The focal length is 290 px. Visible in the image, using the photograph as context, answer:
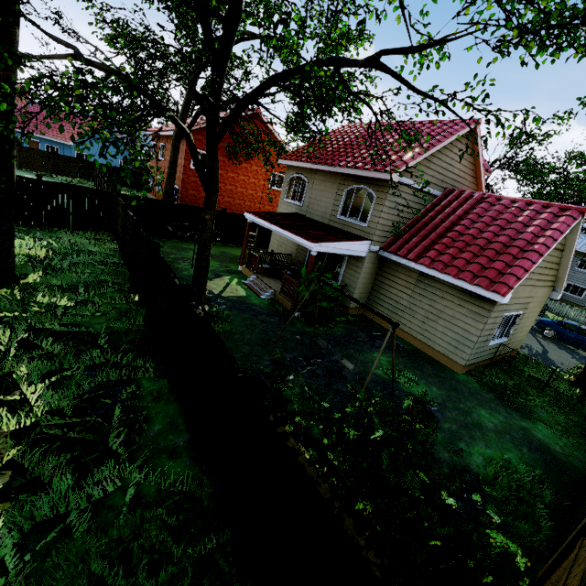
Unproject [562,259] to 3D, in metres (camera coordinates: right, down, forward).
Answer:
(11.14, -1.38, 12.10)

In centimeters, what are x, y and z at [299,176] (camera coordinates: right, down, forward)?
(40, -672, 1686)

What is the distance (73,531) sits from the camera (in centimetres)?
390

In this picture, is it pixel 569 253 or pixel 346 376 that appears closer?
pixel 346 376

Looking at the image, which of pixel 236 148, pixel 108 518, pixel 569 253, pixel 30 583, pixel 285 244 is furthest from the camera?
pixel 236 148

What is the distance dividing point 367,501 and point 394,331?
13.9 ft

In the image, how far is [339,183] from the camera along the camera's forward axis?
47.0 ft

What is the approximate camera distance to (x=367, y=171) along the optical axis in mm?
12320

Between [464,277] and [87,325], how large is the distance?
11986mm

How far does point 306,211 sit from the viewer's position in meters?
16.3

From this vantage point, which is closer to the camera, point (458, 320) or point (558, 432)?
point (558, 432)

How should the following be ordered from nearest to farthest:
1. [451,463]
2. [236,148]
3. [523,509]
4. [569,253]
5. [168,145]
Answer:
[523,509] < [451,463] < [569,253] < [236,148] < [168,145]

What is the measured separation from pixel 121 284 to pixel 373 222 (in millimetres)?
10452

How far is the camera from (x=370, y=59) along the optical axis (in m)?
5.62

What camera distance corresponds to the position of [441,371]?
1077cm

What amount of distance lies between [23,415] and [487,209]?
15.7 metres

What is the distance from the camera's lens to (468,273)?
10312 millimetres

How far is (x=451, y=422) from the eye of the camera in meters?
7.89

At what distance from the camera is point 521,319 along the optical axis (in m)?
12.4

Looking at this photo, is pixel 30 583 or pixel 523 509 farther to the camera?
pixel 523 509

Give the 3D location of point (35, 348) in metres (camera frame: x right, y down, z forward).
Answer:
(-6.02, 1.29, 6.84)

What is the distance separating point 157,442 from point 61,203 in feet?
50.7

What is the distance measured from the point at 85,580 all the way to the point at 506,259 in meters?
12.6
